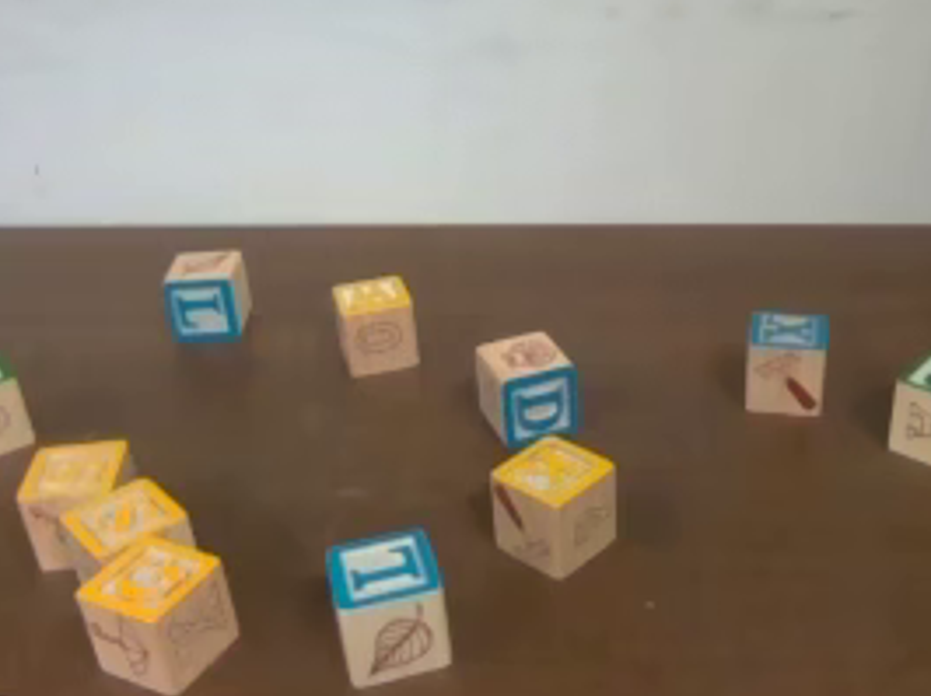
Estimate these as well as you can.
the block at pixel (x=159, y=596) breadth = 0.045 m
